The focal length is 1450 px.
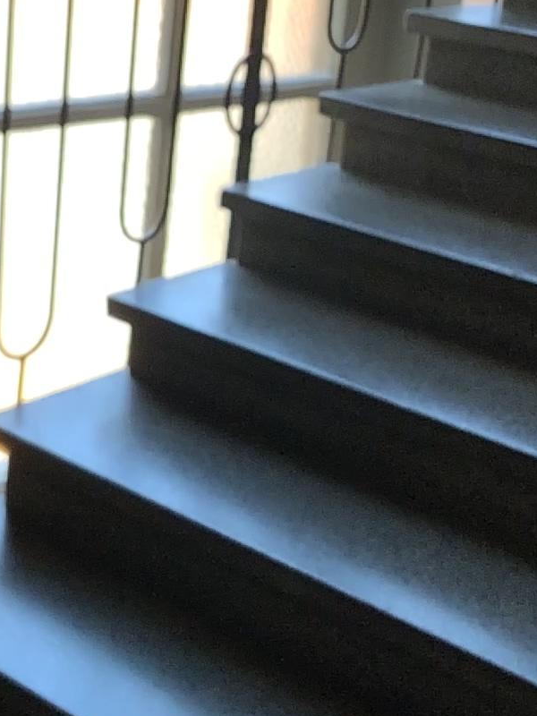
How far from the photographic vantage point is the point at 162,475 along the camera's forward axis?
7.73 ft

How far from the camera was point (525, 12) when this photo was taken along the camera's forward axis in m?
3.39

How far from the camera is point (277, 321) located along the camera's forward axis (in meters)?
2.67

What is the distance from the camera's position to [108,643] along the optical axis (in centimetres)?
214

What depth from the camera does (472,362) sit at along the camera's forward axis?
2534mm

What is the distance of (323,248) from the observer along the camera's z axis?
2736 mm

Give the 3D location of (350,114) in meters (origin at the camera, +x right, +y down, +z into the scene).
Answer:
(0.17, -0.51, 3.00)

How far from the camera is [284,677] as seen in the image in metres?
2.11

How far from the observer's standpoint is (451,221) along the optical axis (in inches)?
109

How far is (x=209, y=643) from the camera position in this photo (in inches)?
85.4
